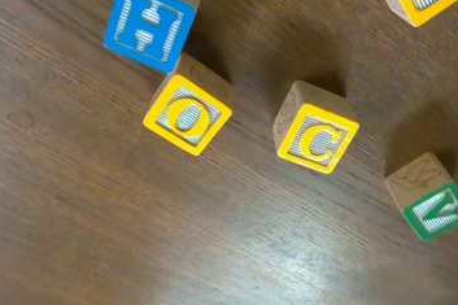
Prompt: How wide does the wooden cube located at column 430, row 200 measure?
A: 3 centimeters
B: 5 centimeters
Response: A

